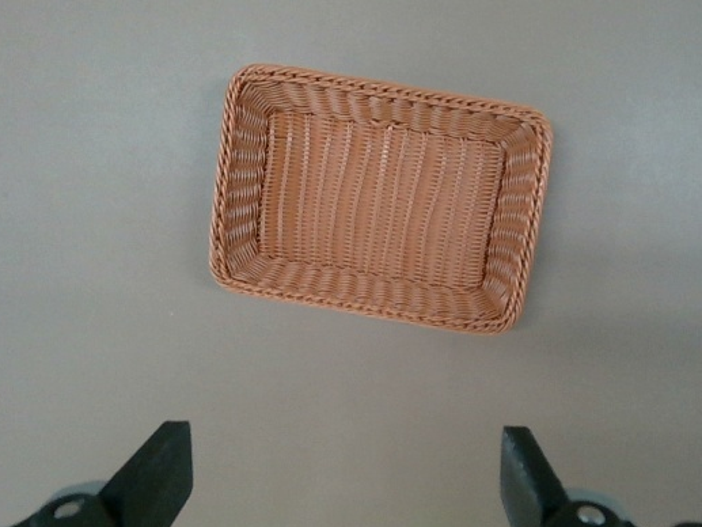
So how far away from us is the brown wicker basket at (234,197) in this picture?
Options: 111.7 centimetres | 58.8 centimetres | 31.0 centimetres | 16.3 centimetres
58.8 centimetres
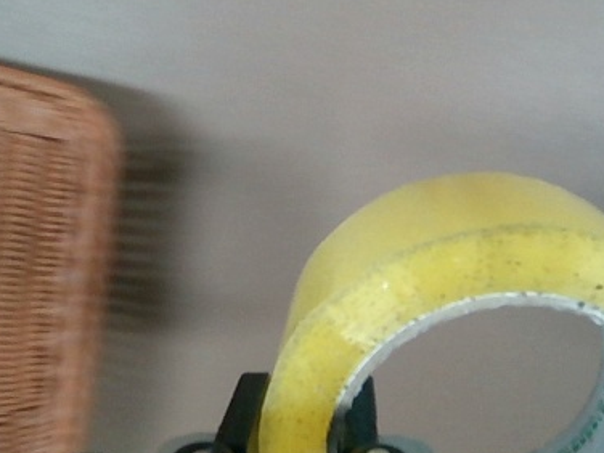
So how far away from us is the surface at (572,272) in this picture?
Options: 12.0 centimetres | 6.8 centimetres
12.0 centimetres
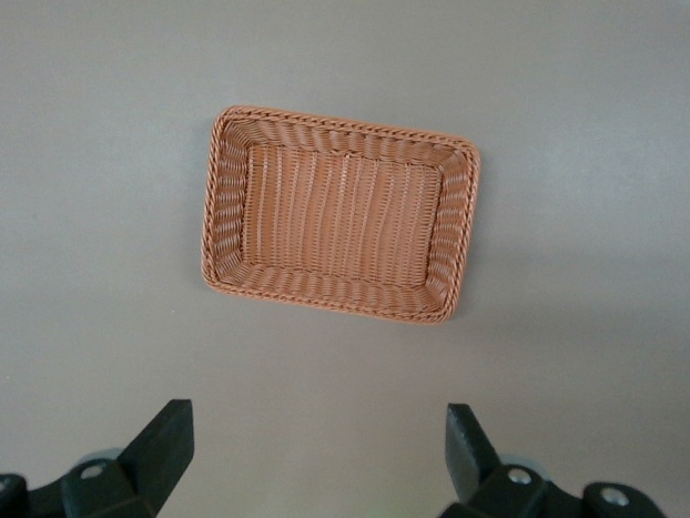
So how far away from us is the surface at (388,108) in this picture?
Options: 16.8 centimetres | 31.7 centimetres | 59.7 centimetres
59.7 centimetres
